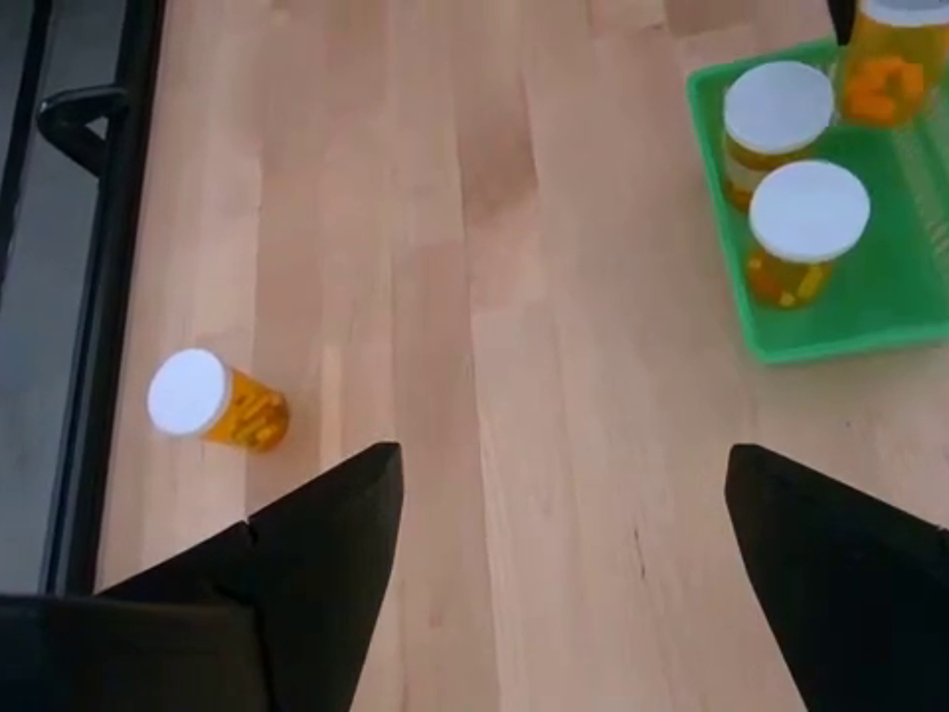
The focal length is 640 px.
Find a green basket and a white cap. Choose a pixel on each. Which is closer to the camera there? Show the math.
Green basket: pixel (944, 277), depth ~ 30.0 cm
White cap: pixel (811, 204), depth ~ 26.8 cm
Compare the depths: 26.8 < 30.0
Closer to the camera: white cap
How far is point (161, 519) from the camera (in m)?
0.375
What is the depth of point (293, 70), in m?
0.468
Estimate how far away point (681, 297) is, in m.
0.340
